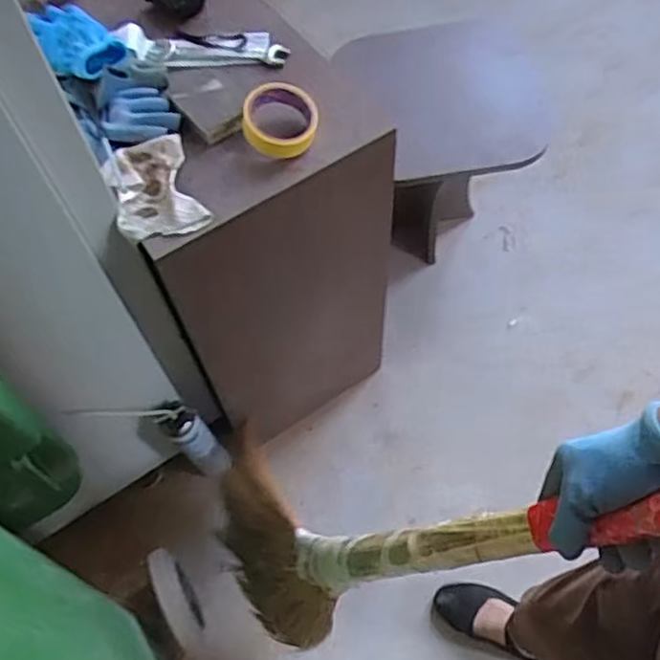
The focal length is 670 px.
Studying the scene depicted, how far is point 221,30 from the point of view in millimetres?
1014

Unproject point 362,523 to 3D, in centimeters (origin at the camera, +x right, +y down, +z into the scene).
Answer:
(6.5, 39.1, 135.2)

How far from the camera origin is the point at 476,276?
165.0 centimetres

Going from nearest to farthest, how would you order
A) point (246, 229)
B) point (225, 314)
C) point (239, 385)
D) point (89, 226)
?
point (89, 226), point (246, 229), point (225, 314), point (239, 385)

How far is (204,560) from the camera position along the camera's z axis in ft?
4.626

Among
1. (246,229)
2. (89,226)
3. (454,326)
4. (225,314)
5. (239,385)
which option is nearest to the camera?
(89,226)

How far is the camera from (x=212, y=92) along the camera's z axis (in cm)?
89.3

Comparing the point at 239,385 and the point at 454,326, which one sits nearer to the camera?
the point at 239,385

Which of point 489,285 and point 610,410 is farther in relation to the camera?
point 489,285

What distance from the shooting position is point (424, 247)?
1666 millimetres

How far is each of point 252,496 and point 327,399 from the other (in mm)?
337

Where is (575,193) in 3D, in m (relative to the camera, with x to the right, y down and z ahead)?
(0.649, -0.361, 1.771)

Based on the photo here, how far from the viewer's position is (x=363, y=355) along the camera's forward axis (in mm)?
1405

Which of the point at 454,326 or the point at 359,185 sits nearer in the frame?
the point at 359,185

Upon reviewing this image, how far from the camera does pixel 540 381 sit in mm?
1514

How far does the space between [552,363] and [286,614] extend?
840mm

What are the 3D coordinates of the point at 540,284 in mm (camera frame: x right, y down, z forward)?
(519, -112, 1646)

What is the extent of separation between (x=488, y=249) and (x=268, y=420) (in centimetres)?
73.0

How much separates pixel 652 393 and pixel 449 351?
0.462m

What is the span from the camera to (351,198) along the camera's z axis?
965mm

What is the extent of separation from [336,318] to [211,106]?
476 millimetres

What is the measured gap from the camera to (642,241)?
1.723 metres

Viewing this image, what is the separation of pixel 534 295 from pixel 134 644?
114.8 cm
